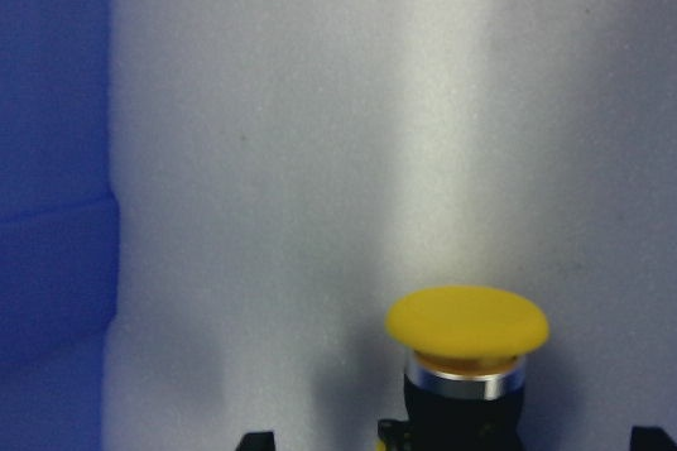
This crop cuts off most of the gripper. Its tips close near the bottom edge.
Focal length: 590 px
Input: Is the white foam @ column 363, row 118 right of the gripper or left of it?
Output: left
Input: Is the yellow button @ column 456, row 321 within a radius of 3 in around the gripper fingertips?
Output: yes
